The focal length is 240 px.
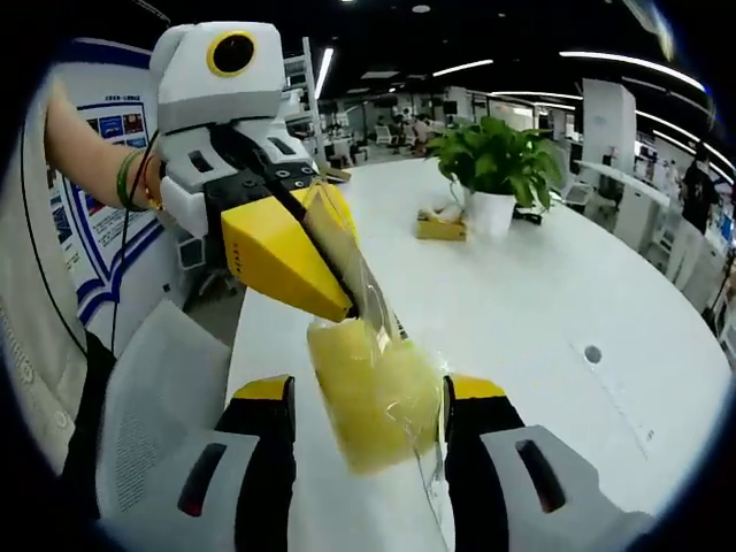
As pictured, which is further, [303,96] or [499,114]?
[499,114]

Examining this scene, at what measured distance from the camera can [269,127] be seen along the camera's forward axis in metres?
0.114

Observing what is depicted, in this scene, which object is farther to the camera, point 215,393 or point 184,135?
point 215,393

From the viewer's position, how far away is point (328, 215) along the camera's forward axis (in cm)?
7.2

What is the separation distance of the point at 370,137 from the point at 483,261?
611.9 centimetres

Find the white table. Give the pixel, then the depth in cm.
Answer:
[518,299], 40.6 cm

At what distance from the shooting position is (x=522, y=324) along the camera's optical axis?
0.356 meters

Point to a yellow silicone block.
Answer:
(374,397)

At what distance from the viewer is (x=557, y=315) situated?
35.2 centimetres

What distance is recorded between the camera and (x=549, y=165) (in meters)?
0.426

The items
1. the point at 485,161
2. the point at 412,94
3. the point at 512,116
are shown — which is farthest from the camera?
the point at 412,94

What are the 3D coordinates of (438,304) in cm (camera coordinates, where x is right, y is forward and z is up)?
(12.7, 43.2, -6.0)

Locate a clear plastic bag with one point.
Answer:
(366,301)

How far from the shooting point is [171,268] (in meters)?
1.576

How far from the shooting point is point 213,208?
70 millimetres

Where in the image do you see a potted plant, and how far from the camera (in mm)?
(497, 173), 476 mm

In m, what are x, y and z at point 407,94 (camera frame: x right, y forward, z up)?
(0.946, 4.824, 4.398)

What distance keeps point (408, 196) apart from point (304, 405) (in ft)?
2.817

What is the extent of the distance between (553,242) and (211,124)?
773mm

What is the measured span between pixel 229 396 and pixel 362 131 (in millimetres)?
6452

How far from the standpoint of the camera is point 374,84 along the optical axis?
478.1 cm

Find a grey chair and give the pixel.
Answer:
(150, 403)
